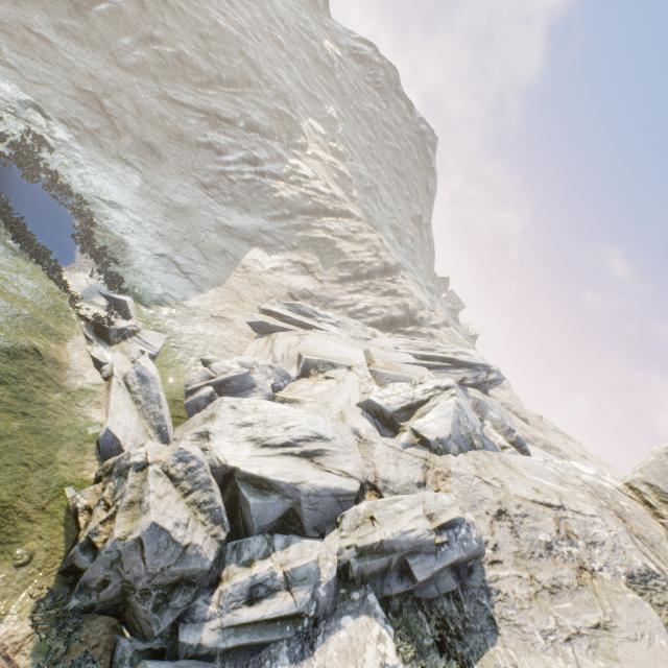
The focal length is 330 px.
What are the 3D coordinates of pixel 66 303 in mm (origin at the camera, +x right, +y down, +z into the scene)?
(-9456, -1088, 11797)

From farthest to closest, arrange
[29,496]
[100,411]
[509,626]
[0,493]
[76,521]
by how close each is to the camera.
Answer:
[100,411] → [509,626] → [76,521] → [29,496] → [0,493]

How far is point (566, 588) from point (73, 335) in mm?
17107

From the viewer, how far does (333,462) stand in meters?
12.1

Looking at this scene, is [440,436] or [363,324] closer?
[440,436]

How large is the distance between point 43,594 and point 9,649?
80 cm

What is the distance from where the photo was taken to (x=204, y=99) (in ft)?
105

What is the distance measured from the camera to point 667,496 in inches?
518

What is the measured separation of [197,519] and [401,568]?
5.57 m

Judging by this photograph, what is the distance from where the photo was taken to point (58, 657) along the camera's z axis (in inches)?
250

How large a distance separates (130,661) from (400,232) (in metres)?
67.9

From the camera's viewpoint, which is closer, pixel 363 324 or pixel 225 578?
pixel 225 578

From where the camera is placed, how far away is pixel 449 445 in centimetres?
1405

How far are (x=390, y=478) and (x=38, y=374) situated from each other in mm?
11420

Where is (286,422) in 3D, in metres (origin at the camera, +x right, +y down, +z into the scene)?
(-1.78, 3.30, 12.52)

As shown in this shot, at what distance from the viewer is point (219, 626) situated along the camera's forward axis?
7.54 meters

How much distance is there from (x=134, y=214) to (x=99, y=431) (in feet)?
50.8

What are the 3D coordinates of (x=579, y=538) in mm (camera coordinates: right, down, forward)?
(8072, 6701, 10969)

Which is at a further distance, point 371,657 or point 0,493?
point 371,657

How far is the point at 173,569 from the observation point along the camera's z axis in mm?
7039

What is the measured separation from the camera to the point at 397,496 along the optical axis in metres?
10.9

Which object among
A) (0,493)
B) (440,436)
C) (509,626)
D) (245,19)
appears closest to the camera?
(0,493)

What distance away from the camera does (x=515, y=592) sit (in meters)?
9.36
